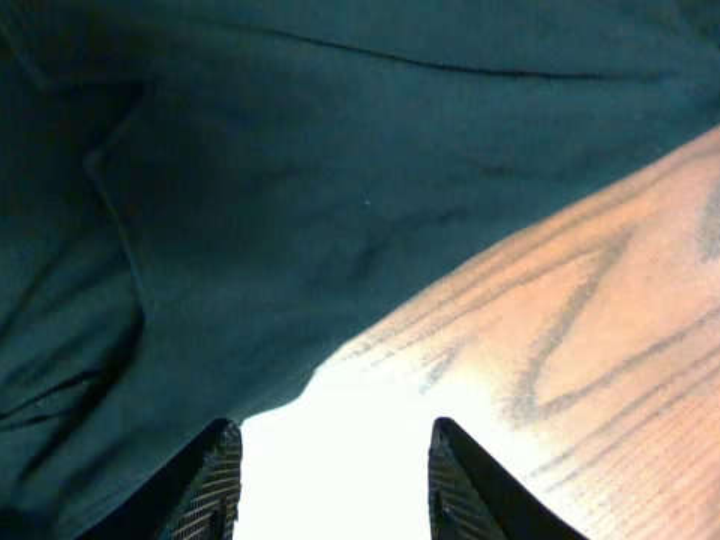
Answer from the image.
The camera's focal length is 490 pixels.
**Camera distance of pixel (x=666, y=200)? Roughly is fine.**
roughly 26 centimeters

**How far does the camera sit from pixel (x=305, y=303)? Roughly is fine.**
roughly 22 centimeters

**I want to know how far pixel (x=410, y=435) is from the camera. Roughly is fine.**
roughly 23 centimeters

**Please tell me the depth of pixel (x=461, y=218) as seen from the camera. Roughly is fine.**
roughly 24 centimeters

